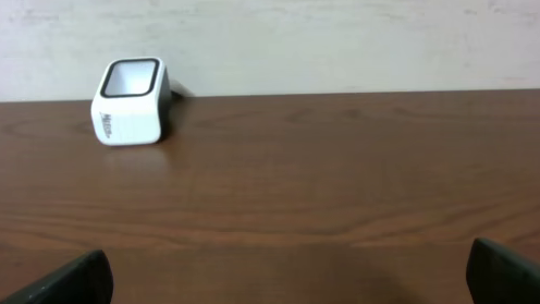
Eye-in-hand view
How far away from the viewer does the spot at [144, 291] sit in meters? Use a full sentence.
From where the picture was taken, the spot at [144, 291] is about 0.286 m away.
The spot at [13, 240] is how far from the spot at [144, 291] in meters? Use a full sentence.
Taking depth into account, the spot at [144, 291] and the spot at [13, 240] are 0.159 m apart.
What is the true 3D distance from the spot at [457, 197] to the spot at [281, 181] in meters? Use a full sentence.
Measured in 3D, the distance from the spot at [457, 197] to the spot at [281, 181] is 0.187 m.
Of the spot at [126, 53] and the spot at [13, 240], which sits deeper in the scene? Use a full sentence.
Given the spot at [126, 53] and the spot at [13, 240], the farther one from the lens is the spot at [126, 53].
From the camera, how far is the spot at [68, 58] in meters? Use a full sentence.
Along the camera's viewing axis, the spot at [68, 58] is 0.596 m out.
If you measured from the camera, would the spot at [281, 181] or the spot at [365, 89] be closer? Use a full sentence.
Of the spot at [281, 181] and the spot at [365, 89], the camera is closer to the spot at [281, 181].
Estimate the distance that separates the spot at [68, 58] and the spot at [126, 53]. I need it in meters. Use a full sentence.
The distance from the spot at [68, 58] to the spot at [126, 53] is 0.102 m.
